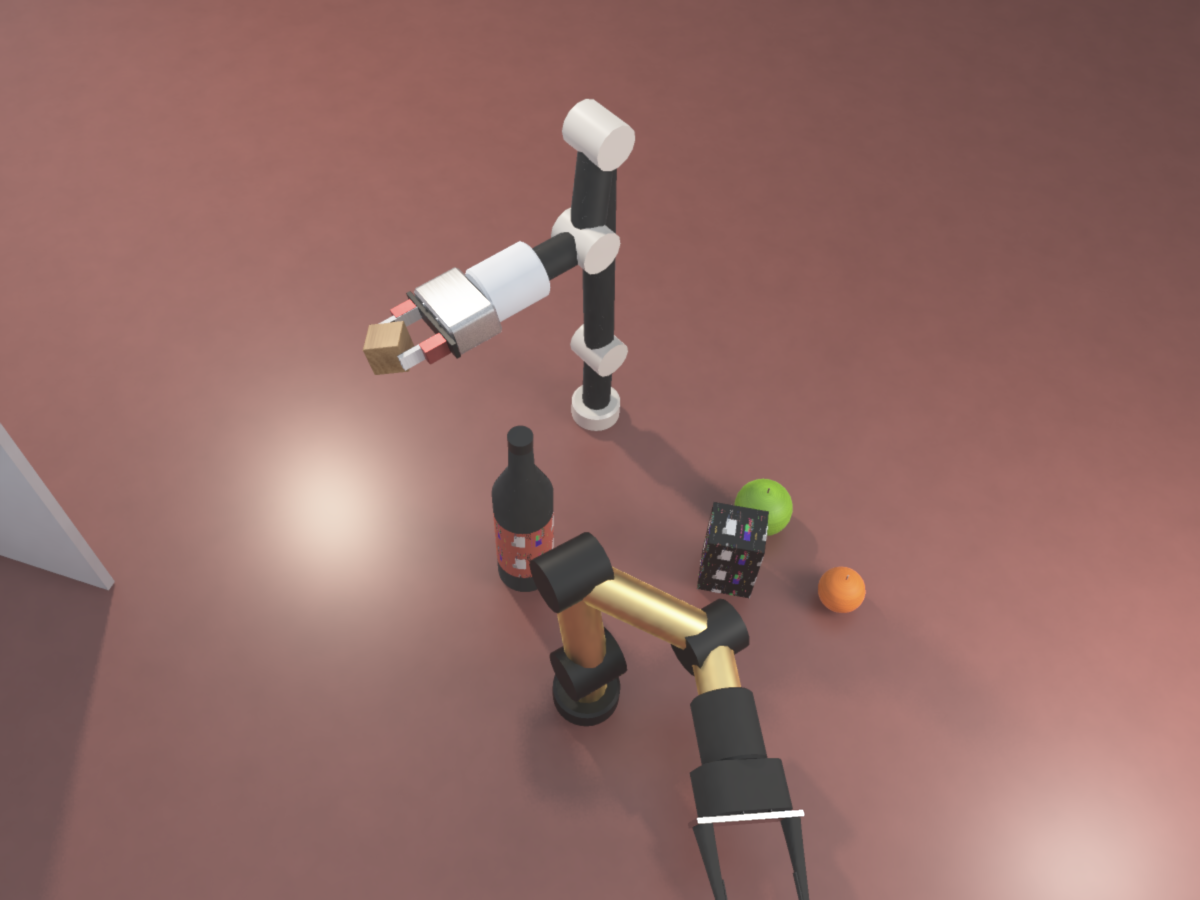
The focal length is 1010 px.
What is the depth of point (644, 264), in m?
1.748
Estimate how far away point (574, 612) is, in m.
1.104
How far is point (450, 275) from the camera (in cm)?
115.0
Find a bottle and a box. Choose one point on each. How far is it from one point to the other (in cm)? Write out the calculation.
Bottle: pixel (521, 512), depth: about 121.1 cm
Box: pixel (733, 549), depth: about 128.0 cm
Offset in the image plane: about 26.8 cm
Depth offset = 128.0 - 121.1 = 6.9 cm
Straight-line distance = sqrt(offset in the image plane^2 + depth offset^2) = sqrt(26.8^2 + 6.9^2) = 27.7 cm
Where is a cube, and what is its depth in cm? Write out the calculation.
Location: (387, 347)
Edges: (385, 323), (391, 373)
Apparent span = sqrt((391 - 385)^2 + (373 - 323)^2) = 50 px
Physical span: about 5.6 cm
Distance = focal length * physical span / apparent span = 1010 * 5.6 / 50 = 113.1 cm
